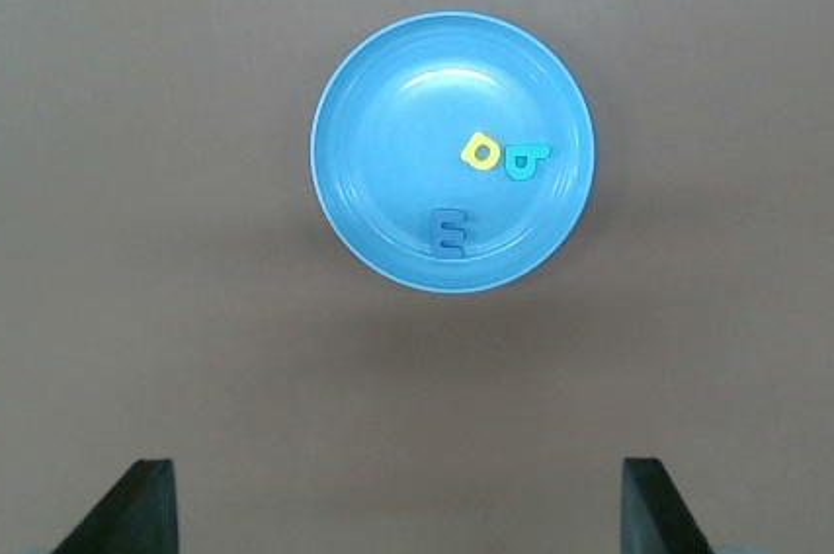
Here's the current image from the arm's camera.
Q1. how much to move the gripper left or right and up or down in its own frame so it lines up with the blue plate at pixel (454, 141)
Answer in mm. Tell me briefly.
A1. Go 13 mm to the right and 63 mm up.

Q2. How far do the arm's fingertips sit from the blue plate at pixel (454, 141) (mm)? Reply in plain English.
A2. Straight-line range from the fingertips to the blue plate at pixel (454, 141): 393 mm.

